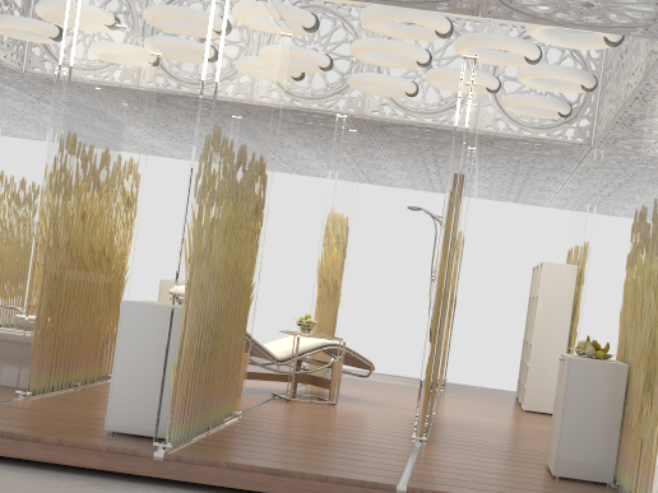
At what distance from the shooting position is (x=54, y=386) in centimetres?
772

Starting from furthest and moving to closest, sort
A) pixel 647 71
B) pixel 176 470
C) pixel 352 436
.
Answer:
pixel 647 71 → pixel 352 436 → pixel 176 470

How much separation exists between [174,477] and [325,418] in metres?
2.55

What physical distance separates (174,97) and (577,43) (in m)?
5.56

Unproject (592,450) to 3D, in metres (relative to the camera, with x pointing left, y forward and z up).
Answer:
(-1.55, 6.51, -1.20)

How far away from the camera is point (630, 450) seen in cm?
607

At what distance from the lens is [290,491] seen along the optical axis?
569cm

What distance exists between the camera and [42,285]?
733 centimetres

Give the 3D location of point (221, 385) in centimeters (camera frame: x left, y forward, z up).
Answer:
(65, 690, -84)

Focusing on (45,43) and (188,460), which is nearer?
(188,460)

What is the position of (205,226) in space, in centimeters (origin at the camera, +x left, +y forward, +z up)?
(64, 604, 10)

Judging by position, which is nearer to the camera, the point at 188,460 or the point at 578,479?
the point at 188,460

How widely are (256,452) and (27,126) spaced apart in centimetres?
792

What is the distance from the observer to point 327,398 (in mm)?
9725

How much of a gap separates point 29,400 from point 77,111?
1872 mm

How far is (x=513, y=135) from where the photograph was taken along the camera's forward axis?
474 inches

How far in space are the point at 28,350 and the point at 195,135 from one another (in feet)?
7.48

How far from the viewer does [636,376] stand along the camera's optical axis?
6.21 metres

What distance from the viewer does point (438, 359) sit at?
25.8ft

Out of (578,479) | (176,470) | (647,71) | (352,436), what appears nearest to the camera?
(176,470)

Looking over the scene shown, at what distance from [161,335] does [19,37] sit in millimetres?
6470

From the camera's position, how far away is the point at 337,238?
1147 cm

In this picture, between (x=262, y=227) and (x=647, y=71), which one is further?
(x=647, y=71)
